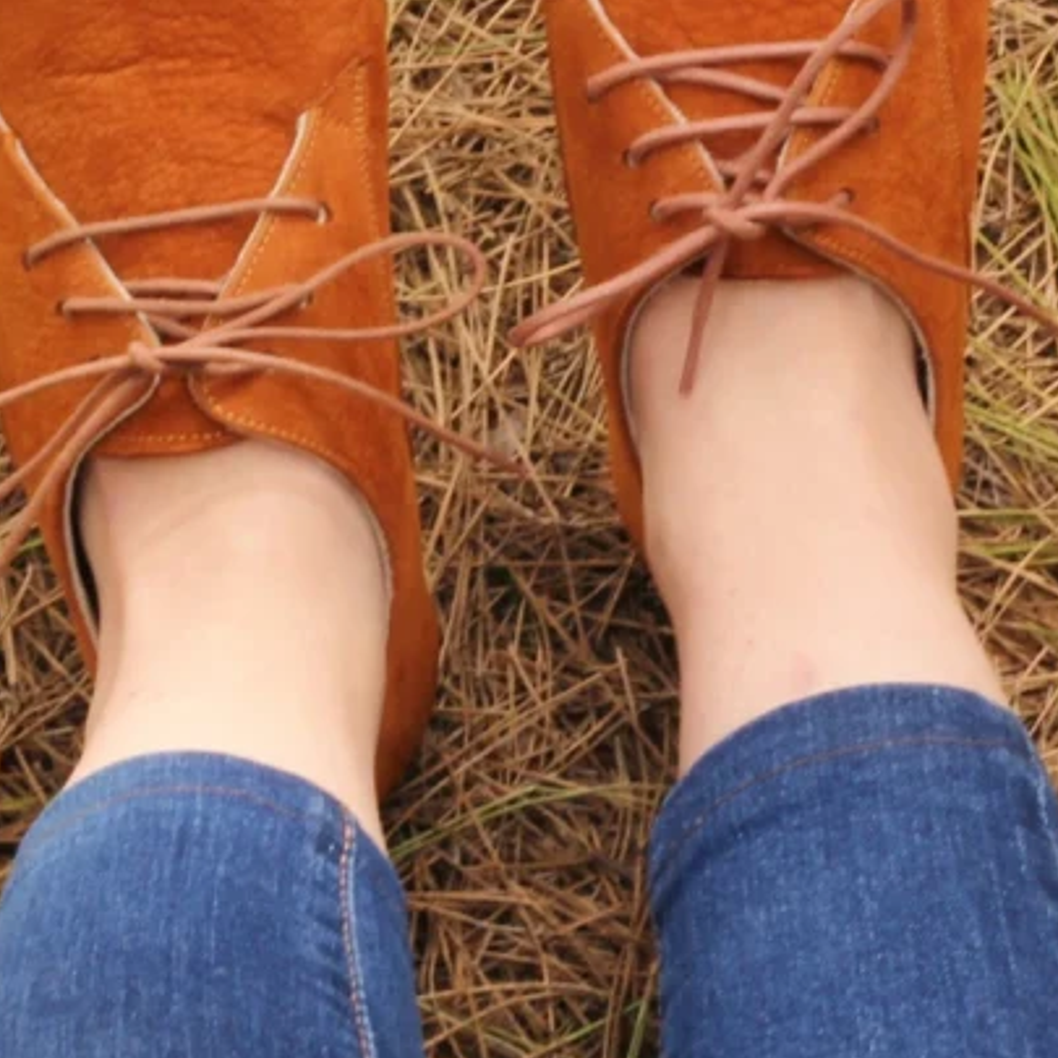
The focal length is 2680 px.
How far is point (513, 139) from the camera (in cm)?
64.4
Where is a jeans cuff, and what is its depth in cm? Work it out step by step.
Location: (202, 792)
Opposite edges: (56, 798), (374, 839)
Span in pixels = √((374 - 56)² + (839 - 798)²) = 321 px
Physical span ≈ 6.0 cm
Distance = focal length · physical span / span in pixels = 2680 · 6.0 / 321 = 50.1 cm
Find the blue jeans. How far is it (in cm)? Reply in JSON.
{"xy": [785, 1054], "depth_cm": 47.1}
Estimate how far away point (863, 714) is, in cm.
49.4
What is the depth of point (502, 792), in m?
0.609
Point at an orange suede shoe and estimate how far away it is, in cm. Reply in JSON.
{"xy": [173, 108], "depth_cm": 59.4}
